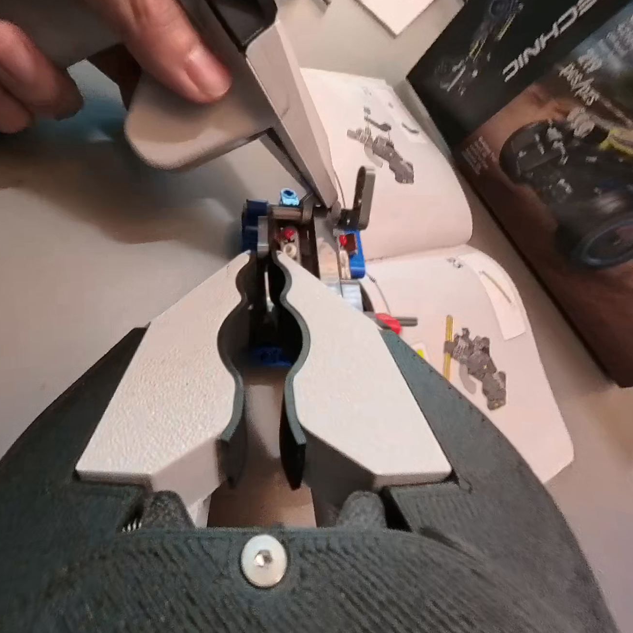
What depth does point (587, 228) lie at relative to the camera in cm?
25.2

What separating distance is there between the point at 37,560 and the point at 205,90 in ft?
0.390

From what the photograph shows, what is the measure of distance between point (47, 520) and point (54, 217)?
0.397 ft

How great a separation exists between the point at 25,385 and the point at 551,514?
5.42 inches

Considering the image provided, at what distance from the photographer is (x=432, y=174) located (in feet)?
0.800

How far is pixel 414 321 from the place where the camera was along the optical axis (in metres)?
0.190

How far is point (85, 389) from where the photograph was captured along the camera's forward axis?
0.074 meters

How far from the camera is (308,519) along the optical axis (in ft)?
0.500

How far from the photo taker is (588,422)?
0.862 feet

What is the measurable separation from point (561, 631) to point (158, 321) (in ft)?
0.284

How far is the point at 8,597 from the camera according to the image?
4.4 cm

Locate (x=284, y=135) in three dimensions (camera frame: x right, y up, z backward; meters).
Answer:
(-0.012, 0.063, -0.130)

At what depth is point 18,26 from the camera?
0.100 m

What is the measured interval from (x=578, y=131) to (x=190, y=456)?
0.268 meters

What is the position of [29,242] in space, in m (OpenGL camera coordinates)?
(-0.105, 0.027, -0.127)

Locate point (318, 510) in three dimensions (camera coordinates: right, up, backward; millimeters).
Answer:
(-1, -70, -150)

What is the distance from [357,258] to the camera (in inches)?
6.48
